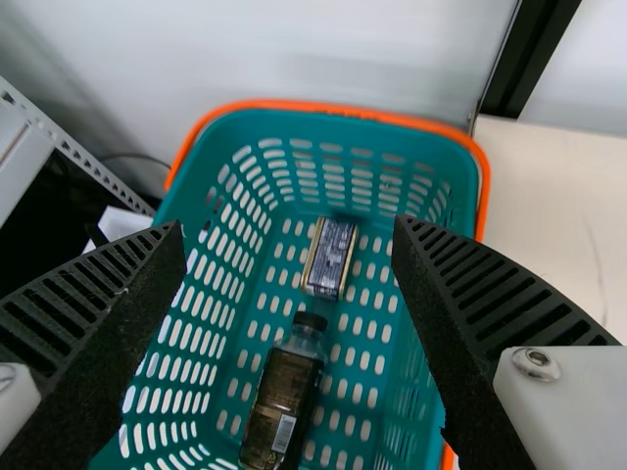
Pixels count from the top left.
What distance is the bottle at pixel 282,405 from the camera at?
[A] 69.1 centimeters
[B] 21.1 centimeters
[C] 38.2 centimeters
[C] 38.2 centimeters
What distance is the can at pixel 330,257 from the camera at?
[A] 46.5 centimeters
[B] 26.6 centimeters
[A] 46.5 centimeters
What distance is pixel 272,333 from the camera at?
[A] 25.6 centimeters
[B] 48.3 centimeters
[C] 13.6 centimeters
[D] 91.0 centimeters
[B] 48.3 centimeters
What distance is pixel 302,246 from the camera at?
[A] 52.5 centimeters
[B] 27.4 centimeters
[A] 52.5 centimeters
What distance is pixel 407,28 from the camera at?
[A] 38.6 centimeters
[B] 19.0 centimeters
[A] 38.6 centimeters
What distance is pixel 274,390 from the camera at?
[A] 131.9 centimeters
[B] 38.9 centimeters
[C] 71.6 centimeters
[B] 38.9 centimeters
